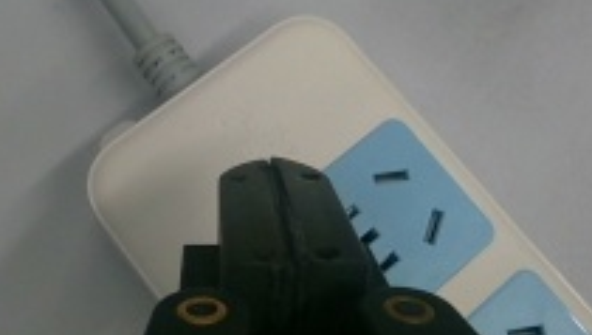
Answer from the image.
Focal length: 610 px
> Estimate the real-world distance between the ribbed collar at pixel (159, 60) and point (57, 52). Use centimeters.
around 3.5 centimeters
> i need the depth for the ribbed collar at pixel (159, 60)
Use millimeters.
around 145 millimeters
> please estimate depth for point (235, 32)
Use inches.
around 6.7 inches
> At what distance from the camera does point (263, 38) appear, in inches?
around 5.5 inches
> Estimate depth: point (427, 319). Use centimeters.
around 7.3 centimeters
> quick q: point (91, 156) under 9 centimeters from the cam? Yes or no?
no
